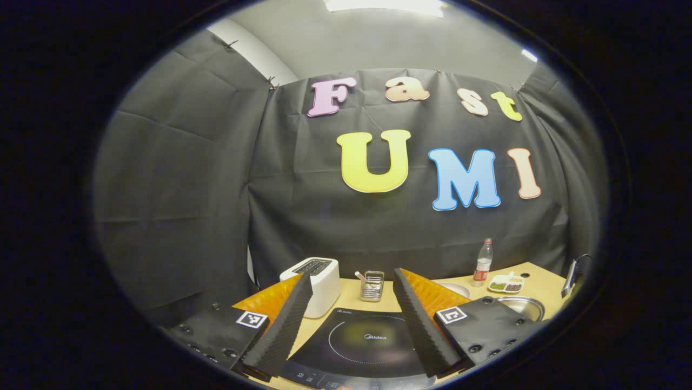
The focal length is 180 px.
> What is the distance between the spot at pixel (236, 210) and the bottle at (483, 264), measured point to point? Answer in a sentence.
The straight-line distance between the spot at pixel (236, 210) and the bottle at (483, 264) is 43.9 inches.
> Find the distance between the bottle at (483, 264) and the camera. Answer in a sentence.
From the lens, the bottle at (483, 264) is about 18.2 inches away.
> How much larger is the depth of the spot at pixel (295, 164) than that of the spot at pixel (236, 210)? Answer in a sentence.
The depth gap between the spot at pixel (236, 210) and the farther spot at pixel (295, 164) is 4.7 inches.
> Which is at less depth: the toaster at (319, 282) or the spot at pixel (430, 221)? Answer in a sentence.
Weighing the toaster at (319, 282) against the spot at pixel (430, 221) for camera distance, the nearer is the toaster at (319, 282).
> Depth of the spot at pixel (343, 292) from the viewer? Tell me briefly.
The spot at pixel (343, 292) sits 23.8 inches from the camera.
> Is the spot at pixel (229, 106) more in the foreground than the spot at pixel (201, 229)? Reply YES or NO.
NO
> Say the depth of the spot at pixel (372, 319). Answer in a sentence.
The range from the camera to the spot at pixel (372, 319) is 13.5 inches.
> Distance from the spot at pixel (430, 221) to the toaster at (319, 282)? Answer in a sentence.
The distance separating the toaster at (319, 282) and the spot at pixel (430, 221) is roughly 20.9 inches.
